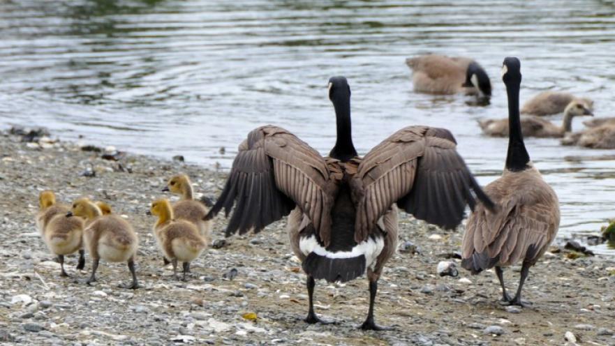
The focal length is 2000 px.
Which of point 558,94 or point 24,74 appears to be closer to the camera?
point 558,94

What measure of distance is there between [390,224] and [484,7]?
5556 cm

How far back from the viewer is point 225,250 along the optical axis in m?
20.3

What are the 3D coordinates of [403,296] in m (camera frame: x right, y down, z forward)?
(0.85, 1.08, 17.53)

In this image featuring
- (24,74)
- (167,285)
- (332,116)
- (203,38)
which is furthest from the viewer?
(203,38)

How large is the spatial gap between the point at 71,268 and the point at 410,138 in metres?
4.85

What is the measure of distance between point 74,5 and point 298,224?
204 feet

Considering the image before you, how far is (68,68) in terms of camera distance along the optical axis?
51.3 m

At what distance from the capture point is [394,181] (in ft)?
44.9

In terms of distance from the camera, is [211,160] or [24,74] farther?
[24,74]

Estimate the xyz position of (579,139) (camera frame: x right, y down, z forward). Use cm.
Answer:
(460, -57, 3381)

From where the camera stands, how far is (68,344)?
1268 cm

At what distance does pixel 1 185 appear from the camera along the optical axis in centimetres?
2431

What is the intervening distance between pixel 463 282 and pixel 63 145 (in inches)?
576

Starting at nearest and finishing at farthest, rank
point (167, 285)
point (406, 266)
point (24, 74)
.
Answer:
point (167, 285) → point (406, 266) → point (24, 74)

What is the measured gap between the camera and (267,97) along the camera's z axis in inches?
1665

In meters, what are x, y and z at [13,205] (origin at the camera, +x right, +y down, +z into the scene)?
(-3.31, 0.37, 22.52)

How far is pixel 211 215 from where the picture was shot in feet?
46.3

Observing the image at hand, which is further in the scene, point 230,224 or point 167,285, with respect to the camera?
point 167,285

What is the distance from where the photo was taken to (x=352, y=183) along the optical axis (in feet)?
45.5

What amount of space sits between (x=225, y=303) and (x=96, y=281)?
1.57 m

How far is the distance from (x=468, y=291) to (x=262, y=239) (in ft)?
11.8

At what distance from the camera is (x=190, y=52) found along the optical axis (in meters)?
53.8
